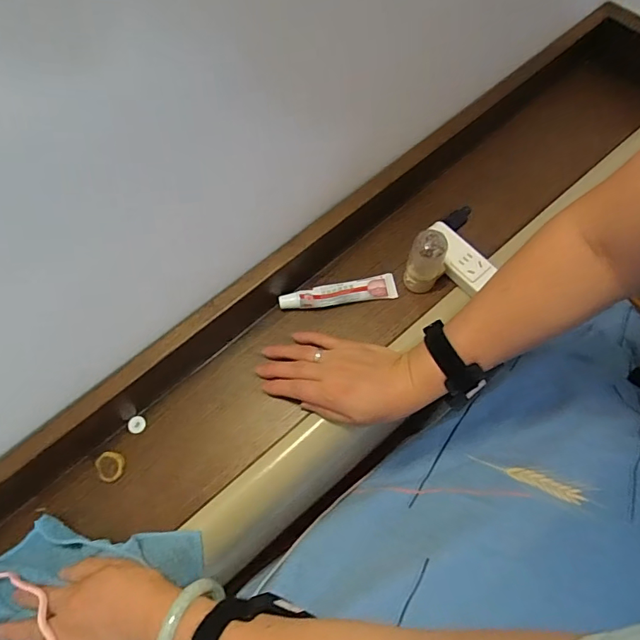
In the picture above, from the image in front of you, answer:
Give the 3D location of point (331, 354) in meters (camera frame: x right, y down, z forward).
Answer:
(0.011, 0.034, 0.466)

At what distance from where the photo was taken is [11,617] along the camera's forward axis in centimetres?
40.6

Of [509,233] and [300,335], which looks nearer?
[300,335]

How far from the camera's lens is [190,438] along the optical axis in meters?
0.466

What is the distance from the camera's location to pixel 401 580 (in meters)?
0.529

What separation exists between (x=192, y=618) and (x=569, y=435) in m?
0.504

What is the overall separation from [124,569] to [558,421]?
1.755 ft

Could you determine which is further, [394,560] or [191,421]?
[394,560]

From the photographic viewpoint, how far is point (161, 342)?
44.6 centimetres

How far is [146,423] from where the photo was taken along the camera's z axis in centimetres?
47.9

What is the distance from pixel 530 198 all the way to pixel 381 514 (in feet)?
1.383

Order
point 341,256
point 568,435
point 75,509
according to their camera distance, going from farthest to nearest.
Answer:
point 568,435 → point 341,256 → point 75,509

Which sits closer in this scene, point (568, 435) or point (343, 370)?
point (343, 370)

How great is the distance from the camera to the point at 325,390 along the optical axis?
1.455 feet

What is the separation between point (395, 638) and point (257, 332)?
30.9 centimetres

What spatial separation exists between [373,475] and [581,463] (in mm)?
261

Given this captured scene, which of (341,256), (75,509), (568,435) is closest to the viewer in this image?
(75,509)

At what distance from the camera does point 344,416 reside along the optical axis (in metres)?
0.444

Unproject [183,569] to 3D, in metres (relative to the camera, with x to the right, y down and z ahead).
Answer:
(-0.123, 0.226, 0.429)

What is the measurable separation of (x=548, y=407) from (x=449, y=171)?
33.6cm

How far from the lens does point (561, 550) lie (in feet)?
1.789

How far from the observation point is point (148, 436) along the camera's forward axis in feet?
1.542

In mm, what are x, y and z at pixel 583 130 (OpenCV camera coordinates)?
(328, -235, 591)
